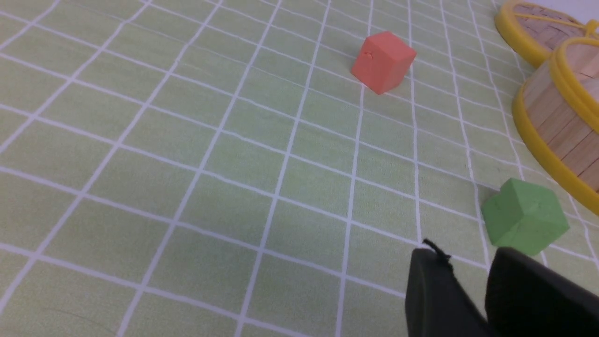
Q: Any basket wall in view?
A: yes
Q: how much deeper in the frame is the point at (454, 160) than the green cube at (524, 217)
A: by 7.6 centimetres
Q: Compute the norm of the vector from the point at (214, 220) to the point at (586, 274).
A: Estimated: 27.6 centimetres.
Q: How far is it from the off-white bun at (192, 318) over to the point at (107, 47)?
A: I can't answer that: there isn't an off-white bun in the photo.
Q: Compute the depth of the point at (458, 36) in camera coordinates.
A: It's about 54.2 centimetres away.
